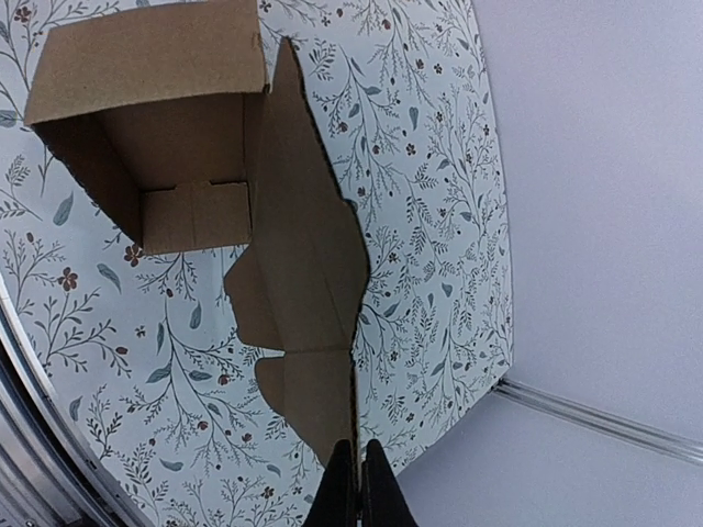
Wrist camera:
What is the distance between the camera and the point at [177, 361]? roughly 12.6 in
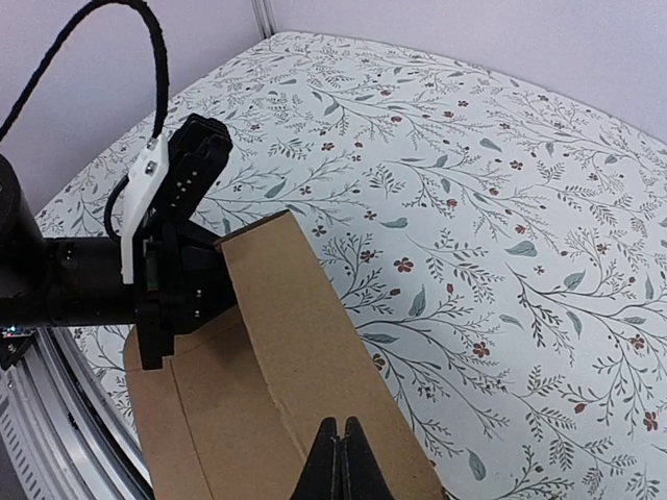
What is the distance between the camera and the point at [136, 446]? roughly 9.8 in
